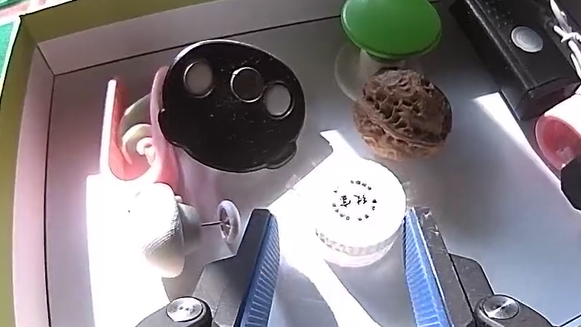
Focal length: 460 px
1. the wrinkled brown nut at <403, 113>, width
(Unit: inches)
About 1.2 in, judging by the image.
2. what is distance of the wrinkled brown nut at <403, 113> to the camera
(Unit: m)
Roughly 0.134 m.
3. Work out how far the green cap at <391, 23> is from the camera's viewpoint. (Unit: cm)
14.7 cm.
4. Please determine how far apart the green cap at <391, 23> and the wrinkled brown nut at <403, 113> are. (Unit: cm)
Estimated: 3.2 cm.
